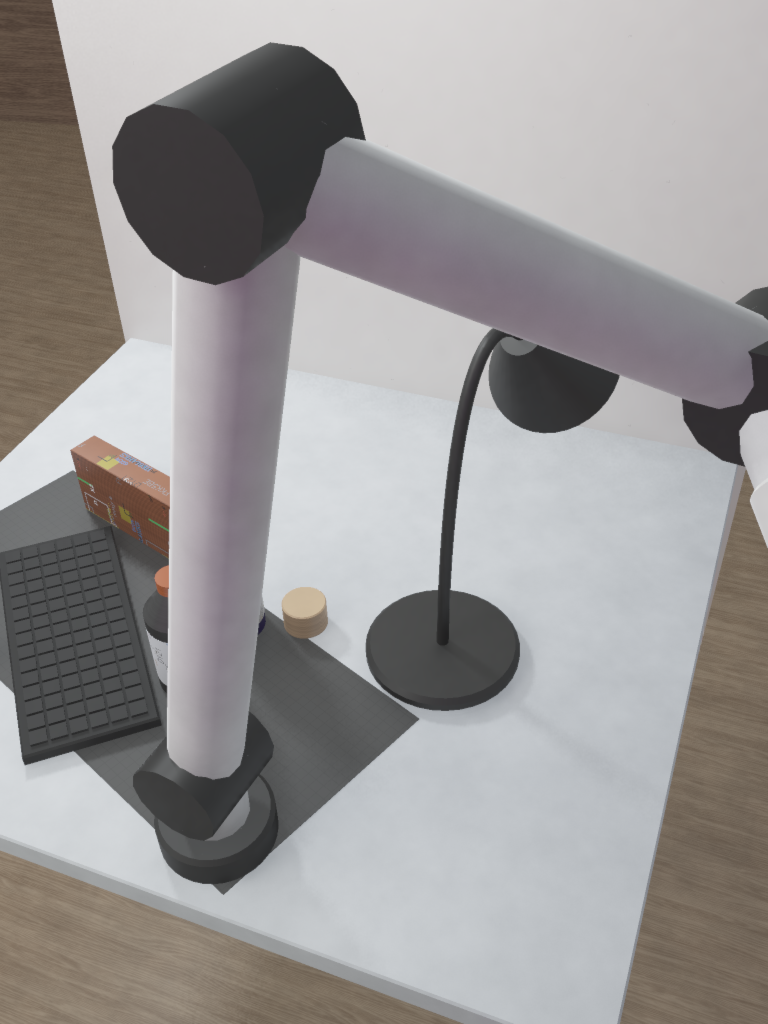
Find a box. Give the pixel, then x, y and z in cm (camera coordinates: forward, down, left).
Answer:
[124, 492], at (118.4, -2.2, 29.1)

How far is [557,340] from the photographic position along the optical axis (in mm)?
559

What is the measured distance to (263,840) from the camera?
892mm

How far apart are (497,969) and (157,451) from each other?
0.782m

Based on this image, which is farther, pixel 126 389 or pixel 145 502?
pixel 126 389

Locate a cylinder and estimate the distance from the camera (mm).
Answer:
(304, 612), 1089 mm

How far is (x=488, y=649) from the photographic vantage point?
3.494 ft

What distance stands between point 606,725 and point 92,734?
0.490 metres

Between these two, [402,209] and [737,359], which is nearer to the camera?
[402,209]

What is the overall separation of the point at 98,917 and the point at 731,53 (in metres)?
1.661

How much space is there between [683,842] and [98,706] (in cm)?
131.1

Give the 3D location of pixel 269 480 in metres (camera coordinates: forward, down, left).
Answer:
(0.610, -0.018, 0.066)

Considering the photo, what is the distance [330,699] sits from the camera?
1.043 meters

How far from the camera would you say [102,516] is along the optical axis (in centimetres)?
125.5

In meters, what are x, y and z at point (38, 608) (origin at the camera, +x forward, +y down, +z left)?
(1.125, 0.103, 0.368)

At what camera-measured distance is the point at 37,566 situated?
1175 millimetres

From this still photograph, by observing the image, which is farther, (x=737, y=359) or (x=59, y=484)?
(x=59, y=484)

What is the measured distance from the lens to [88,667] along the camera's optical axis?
1060 mm

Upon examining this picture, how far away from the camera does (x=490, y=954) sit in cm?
84.5
